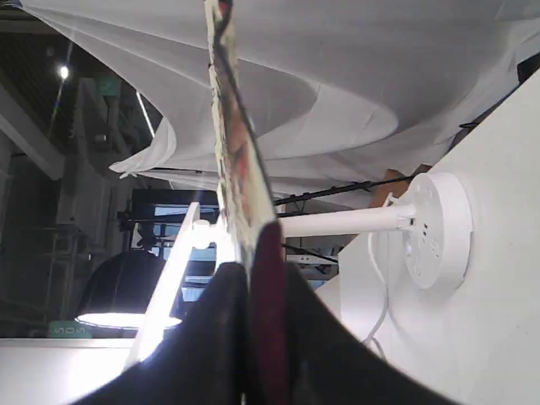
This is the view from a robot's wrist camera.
the surface at 309,221-to-surface at 109,102 depth gap = 18.5 feet.
